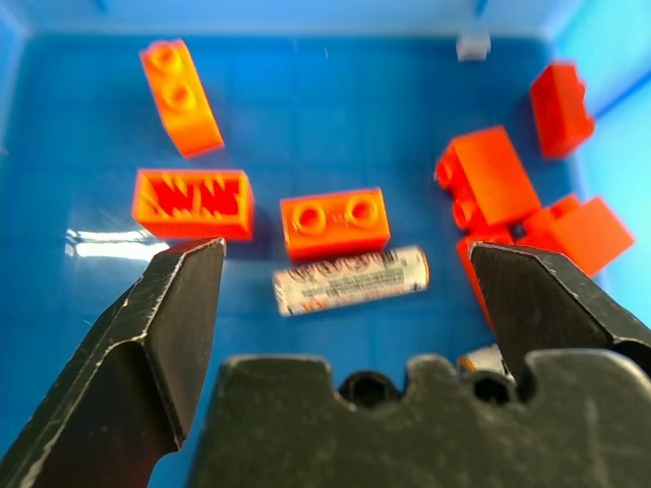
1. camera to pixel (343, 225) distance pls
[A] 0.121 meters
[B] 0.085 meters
[A]
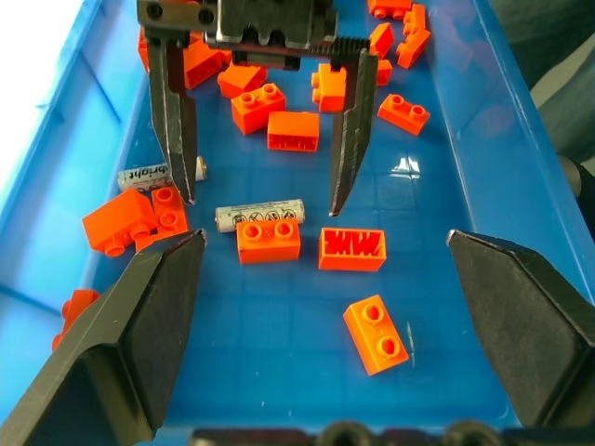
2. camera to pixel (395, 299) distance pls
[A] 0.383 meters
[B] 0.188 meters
[B]
